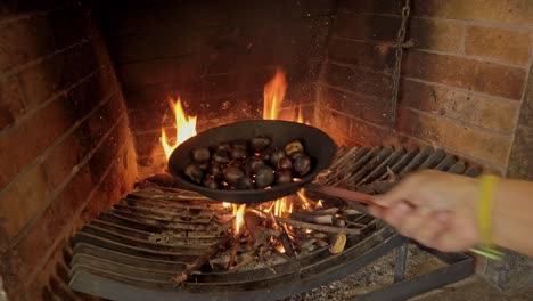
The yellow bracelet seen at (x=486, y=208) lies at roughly 65cm from the camera.
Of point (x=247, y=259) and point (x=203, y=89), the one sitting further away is point (x=203, y=89).
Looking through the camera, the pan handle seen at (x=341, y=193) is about 80cm away.
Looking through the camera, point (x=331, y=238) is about 90cm away.
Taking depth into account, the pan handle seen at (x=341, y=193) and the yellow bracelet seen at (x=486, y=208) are 20cm apart.
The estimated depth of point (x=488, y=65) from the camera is 96cm.
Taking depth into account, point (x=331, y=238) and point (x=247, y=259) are 12cm apart.
